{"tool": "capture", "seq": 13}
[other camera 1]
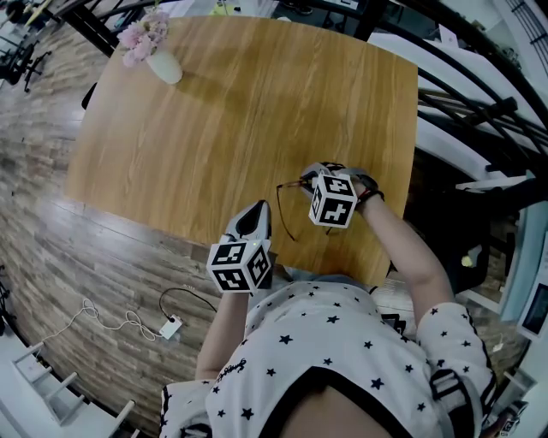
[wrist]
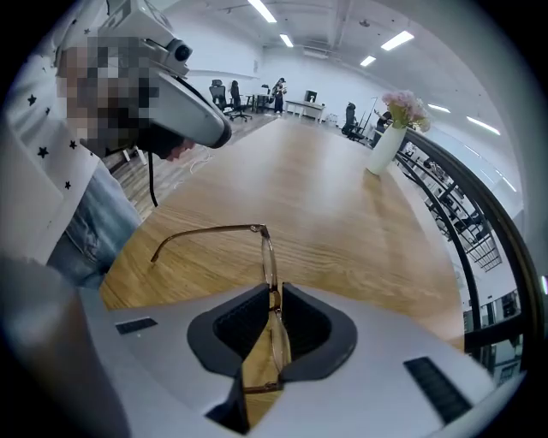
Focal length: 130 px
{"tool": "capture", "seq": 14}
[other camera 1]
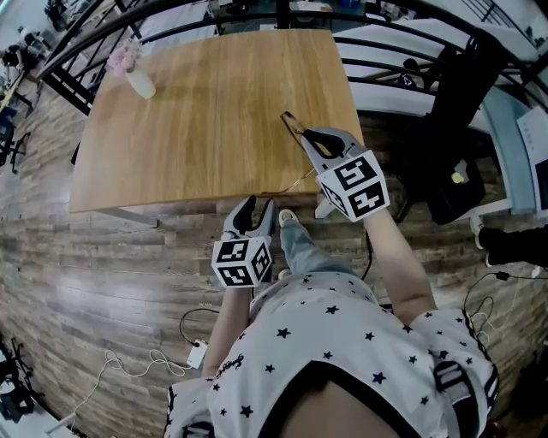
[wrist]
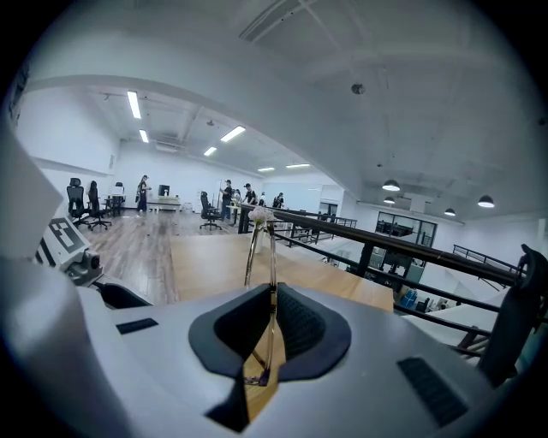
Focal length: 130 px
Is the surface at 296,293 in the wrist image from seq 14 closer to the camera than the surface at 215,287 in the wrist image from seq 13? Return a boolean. True
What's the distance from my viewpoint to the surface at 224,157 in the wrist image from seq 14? 5235 millimeters.
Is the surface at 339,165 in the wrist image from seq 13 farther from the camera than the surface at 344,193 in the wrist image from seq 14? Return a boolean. False
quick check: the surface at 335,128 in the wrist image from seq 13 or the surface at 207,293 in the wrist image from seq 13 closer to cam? The surface at 207,293 in the wrist image from seq 13.
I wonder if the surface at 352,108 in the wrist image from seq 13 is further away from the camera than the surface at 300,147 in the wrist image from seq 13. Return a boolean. True
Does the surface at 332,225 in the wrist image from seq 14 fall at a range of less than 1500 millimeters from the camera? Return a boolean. True
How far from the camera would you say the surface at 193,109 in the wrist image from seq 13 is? 62 millimeters.
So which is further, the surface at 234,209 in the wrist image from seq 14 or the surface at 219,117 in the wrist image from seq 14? The surface at 234,209 in the wrist image from seq 14.
